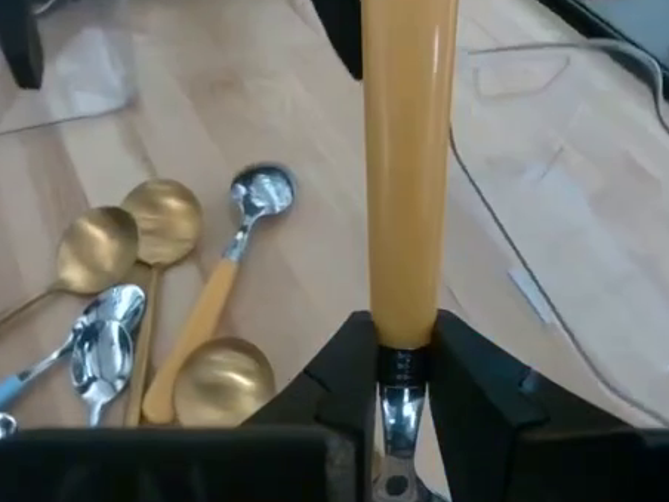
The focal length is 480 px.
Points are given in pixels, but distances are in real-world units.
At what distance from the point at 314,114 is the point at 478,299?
0.640 feet

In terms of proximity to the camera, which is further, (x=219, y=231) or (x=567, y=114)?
(x=567, y=114)

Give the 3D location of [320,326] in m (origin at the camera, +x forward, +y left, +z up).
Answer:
(0.282, 0.008, -0.044)

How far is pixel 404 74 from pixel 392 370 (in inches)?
2.28

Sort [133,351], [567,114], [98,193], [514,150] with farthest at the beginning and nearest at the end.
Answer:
[567,114]
[514,150]
[98,193]
[133,351]

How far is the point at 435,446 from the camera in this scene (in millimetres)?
254

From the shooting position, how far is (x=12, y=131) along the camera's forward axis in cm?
33.0

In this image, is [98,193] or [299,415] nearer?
[299,415]

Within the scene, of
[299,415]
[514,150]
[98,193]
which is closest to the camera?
[299,415]

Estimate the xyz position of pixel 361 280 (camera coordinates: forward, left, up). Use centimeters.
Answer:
(30.4, -1.8, -1.9)

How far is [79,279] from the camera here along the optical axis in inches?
10.49

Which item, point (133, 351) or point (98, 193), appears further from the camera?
point (98, 193)

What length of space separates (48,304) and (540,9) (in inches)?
22.42

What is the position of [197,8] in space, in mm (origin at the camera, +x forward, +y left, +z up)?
(444, 127, 226)

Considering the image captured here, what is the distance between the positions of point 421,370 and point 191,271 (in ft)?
0.714

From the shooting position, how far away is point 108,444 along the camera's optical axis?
1.38 inches

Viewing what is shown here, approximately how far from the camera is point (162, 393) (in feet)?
0.792

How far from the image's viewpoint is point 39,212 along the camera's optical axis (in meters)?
0.299

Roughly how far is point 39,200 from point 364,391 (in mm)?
307

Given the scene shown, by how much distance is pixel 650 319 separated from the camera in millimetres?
319

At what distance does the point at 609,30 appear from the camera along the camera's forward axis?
499 mm

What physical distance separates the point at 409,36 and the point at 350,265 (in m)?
0.234

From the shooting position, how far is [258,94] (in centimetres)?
38.9
